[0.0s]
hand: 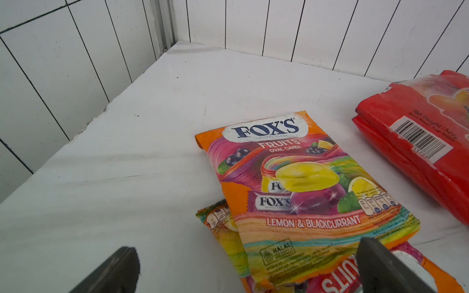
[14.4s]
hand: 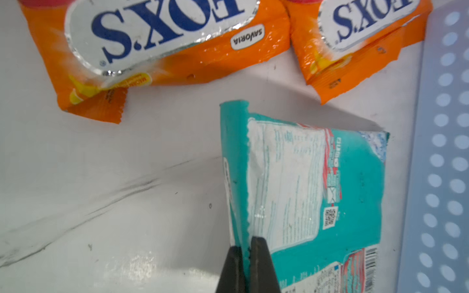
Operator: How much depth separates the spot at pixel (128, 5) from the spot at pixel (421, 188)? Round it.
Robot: 0.09 m more distance.
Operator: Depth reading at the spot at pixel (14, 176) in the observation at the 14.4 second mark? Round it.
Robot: Depth: 0.12 m.
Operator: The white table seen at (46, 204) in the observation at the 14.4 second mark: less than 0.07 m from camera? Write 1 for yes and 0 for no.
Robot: 0
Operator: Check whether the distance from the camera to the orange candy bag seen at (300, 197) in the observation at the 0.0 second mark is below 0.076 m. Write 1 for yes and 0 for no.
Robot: 0
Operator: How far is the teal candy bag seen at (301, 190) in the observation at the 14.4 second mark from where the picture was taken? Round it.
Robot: Close to 0.12 m.
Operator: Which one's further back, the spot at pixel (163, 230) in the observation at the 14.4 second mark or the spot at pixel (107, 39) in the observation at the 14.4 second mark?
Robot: The spot at pixel (163, 230) in the observation at the 14.4 second mark is deeper.
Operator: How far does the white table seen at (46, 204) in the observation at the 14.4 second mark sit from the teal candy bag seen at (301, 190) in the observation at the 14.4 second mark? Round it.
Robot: They're about 0.14 m apart.
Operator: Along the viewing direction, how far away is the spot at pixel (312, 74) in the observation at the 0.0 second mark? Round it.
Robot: 0.36 m, roughly.
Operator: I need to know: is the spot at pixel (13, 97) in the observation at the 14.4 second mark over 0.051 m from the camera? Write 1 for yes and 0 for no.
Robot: 1
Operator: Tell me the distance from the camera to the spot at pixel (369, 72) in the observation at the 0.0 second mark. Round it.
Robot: I'd estimate 0.36 m.
